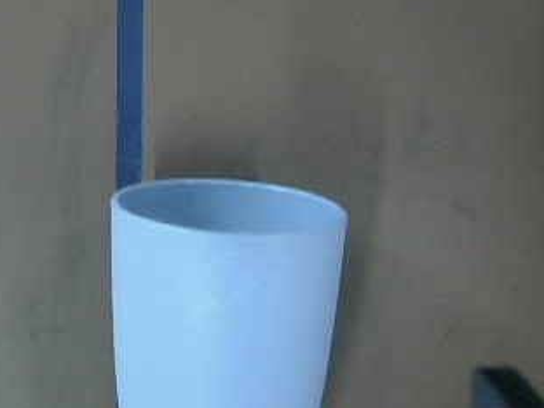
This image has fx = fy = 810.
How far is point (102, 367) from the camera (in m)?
0.305
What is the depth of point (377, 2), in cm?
30.6
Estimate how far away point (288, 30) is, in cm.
30.5
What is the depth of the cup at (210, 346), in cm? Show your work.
Physical size ~ 6.9 cm
Edge pixels: (114, 346), (330, 346)
Apparent size = 330 - 114 = 216 px
Depth = focal length * physical size / apparent size = 810 * 6.9 / 216 = 25.9 cm
